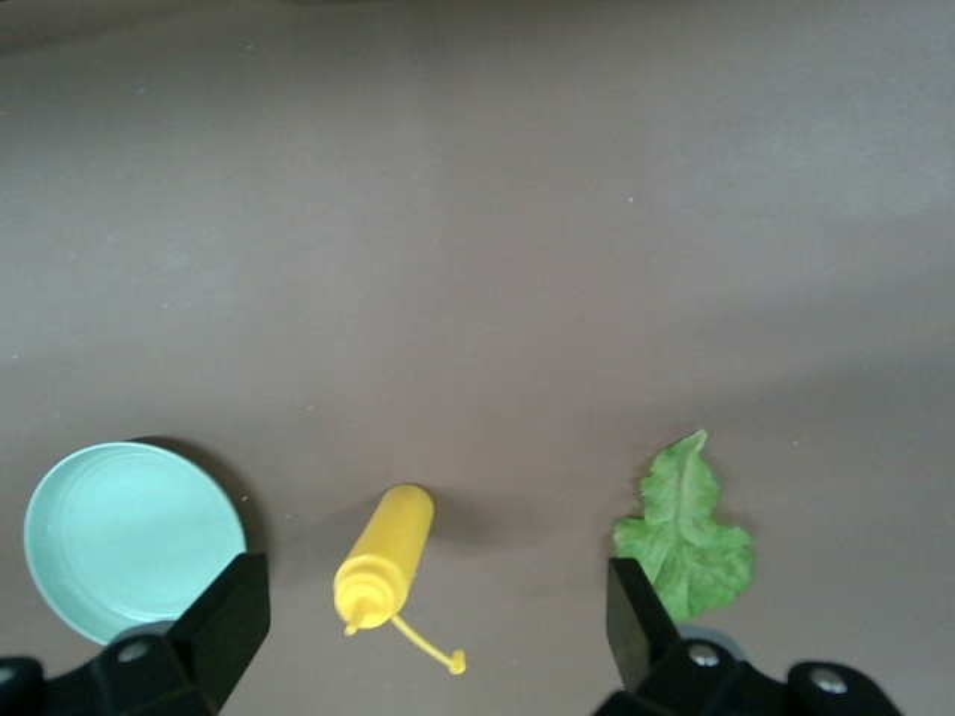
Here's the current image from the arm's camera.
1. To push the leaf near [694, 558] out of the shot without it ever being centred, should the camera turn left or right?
left
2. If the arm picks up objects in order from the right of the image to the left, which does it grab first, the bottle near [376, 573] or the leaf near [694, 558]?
the leaf
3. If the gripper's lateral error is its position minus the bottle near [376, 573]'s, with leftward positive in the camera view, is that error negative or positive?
negative
